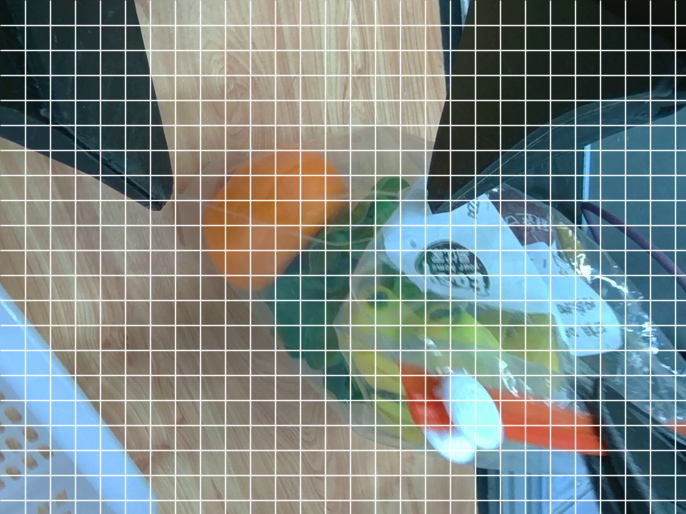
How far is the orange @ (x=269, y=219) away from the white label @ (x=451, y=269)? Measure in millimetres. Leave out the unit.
95
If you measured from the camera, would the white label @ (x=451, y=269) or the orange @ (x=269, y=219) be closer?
white label
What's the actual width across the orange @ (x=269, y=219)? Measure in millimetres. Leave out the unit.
80
